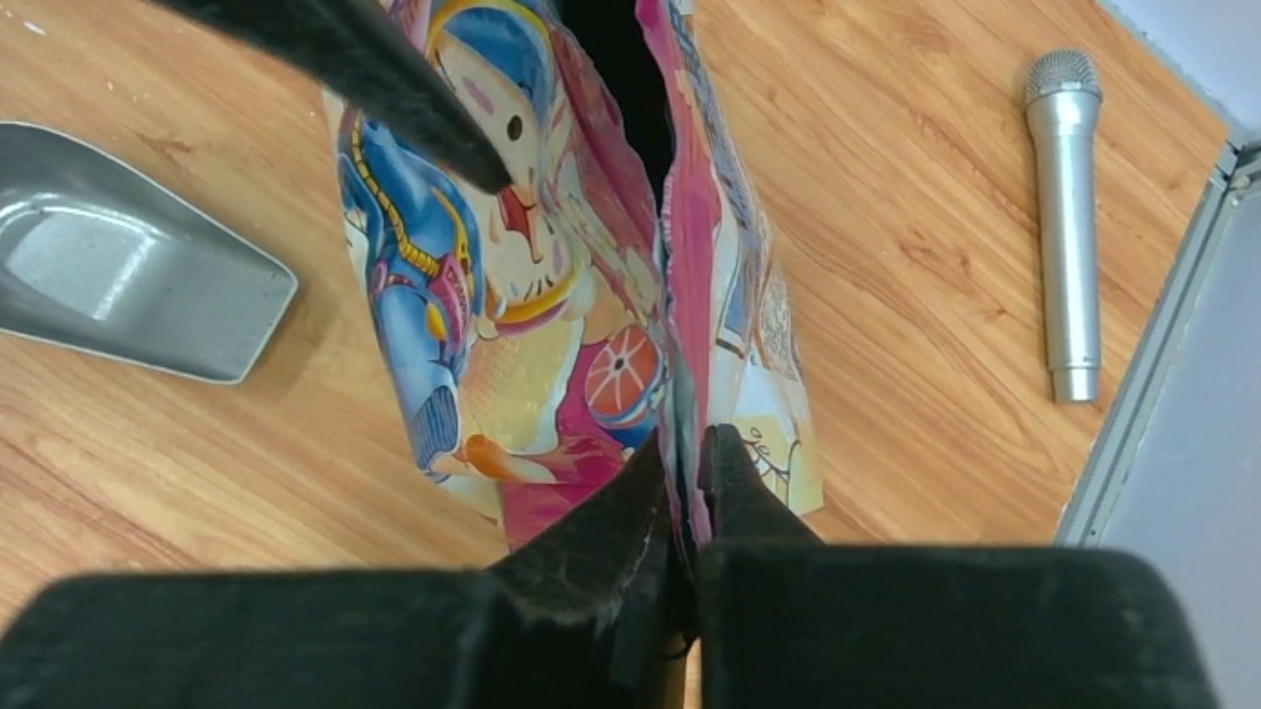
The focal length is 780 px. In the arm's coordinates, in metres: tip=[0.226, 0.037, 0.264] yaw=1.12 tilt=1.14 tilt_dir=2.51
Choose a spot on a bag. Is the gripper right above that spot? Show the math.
Bag: at (580, 308)
Going straight down, the gripper lands at: (533, 491)
Offset right in the image: about -0.019 m (as if seen from straight overhead; perspective puts the point's pixel right of the landing spot)
Offset up in the image: about 0.028 m
Image right, in the arm's axes = (cos(yaw), sin(yaw)) = (cos(1.12), sin(1.12)) = (0.436, 0.900)
Image up, in the arm's axes = (-sin(yaw), cos(yaw)) = (-0.900, 0.436)
Move = offset right * image right + offset up * image up = -0.019 * (0.436, 0.900) + 0.028 * (-0.900, 0.436) = (-0.033, -0.005) m
Target = tip + move = (0.226, 0.037) + (-0.033, -0.005) = (0.193, 0.032) m
Distance to move = sqrt((-0.033)^2 + (-0.005)^2) = 0.033 m
Lined up (within 0.02 m)? 0.033 >= 0.02, so no
